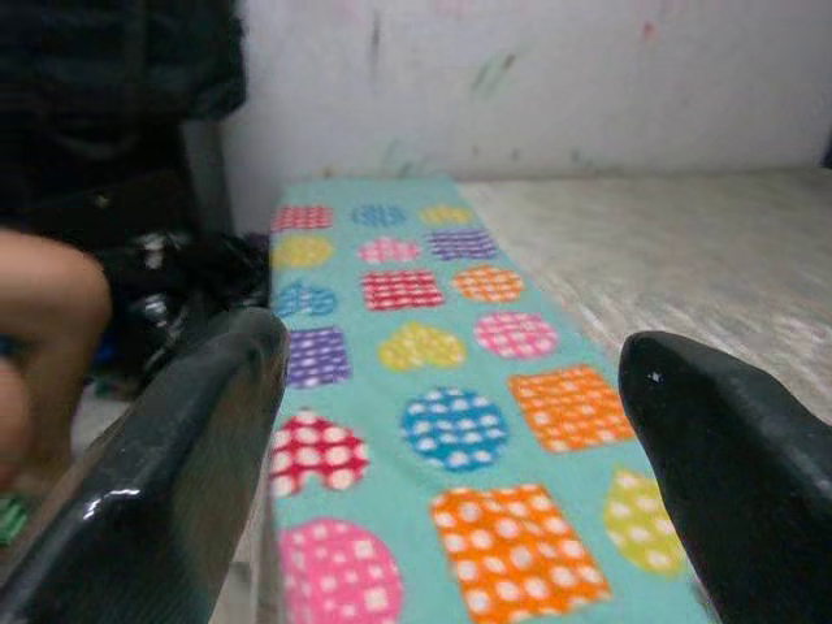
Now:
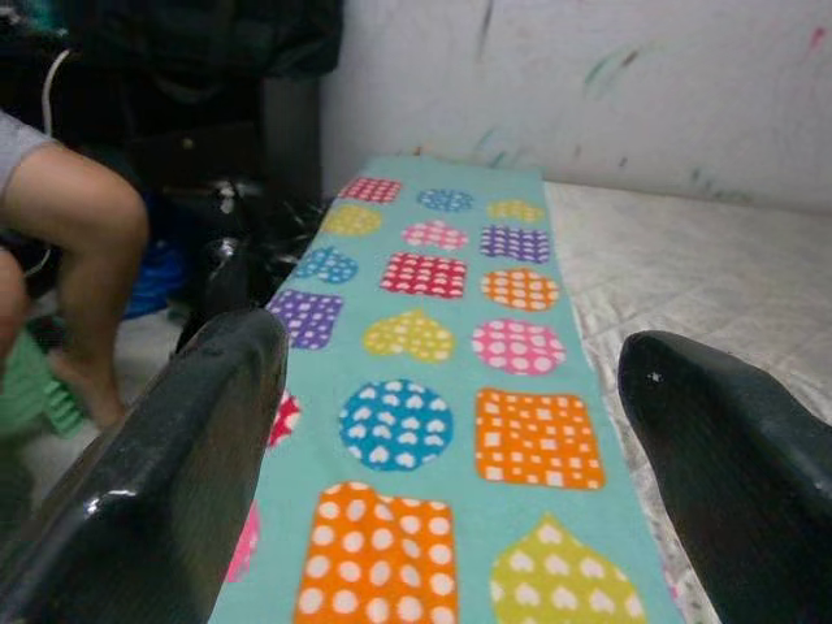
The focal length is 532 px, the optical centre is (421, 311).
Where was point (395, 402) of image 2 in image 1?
[444, 409]
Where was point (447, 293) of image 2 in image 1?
[430, 301]
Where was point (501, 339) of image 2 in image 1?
[499, 332]
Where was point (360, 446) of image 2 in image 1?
[437, 456]
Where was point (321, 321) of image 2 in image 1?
[332, 353]
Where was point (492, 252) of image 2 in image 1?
[446, 257]
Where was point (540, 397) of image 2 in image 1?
[558, 372]
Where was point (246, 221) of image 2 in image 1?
[183, 272]
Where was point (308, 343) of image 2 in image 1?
[333, 377]
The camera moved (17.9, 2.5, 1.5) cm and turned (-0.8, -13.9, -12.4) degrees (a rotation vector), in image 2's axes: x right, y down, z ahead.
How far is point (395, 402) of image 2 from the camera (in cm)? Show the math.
In image 1: (444, 409)
Lens distortion: small
Without the rotation = (444, 409) rotated by (0.8, 13.9, 12.4) degrees = (554, 422)
Parallax in x = 554 − 395 = 159 px
Pixels from centre = 554 − 421 = 133 px
Depth = (focal length × move right − pixels from centre × move ahead) / parallax = (532 × 17.9 − 133 × 1.5) / 159 = (9522.8 − 199.5) / 159 = 9323.3 / 159 = 58.6 cm
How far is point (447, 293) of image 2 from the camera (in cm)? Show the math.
In image 1: (430, 301)
Lens distortion: small
Without the rotation = (430, 301) rotated by (0.8, 13.9, 12.4) degrees = (564, 310)
Parallax in x = 564 − 447 = 117 px
Pixels from centre = 564 − 421 = 143 px
Depth = (focal length × move right − pixels from centre × move ahead) / parallax = (532 × 17.9 − 143 × 1.5) / 117 = (9522.8 − 214.5) / 117 = 9308.3 / 117 = 79.6 cm
